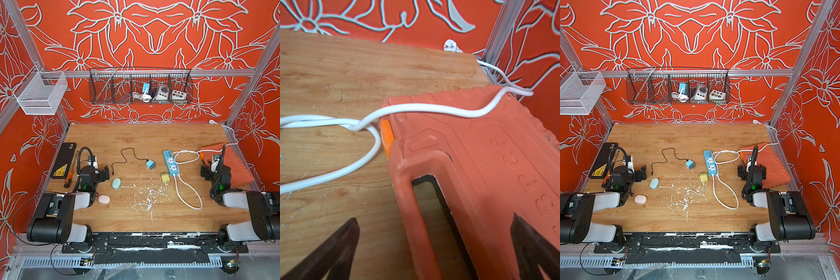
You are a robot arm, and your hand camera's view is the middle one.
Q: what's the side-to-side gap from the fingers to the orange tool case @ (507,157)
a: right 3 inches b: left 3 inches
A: a
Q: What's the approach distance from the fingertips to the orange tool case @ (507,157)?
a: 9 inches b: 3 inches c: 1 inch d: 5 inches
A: b
